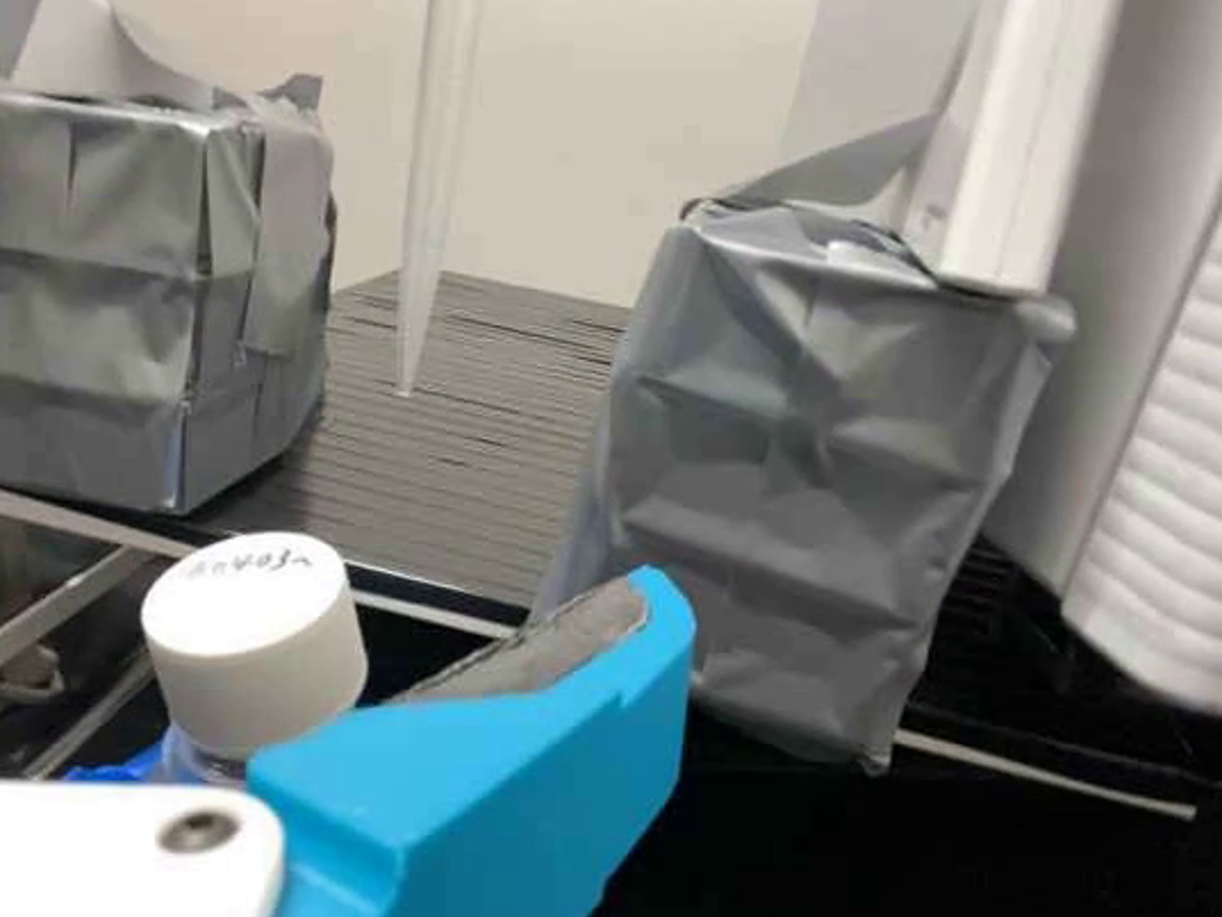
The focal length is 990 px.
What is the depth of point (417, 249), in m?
0.226
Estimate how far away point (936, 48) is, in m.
0.299
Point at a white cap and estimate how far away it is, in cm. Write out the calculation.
Pixel: (253, 640)
Edge pixels: (157, 676), (352, 608)
Apparent size = sqrt((352 - 157)**2 + (676 - 608)**2) = 207 px
True size ~ 3.8 cm
Depth = focal length * true size / apparent size = 990 * 3.8 / 207 = 18.2 cm
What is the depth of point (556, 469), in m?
0.393
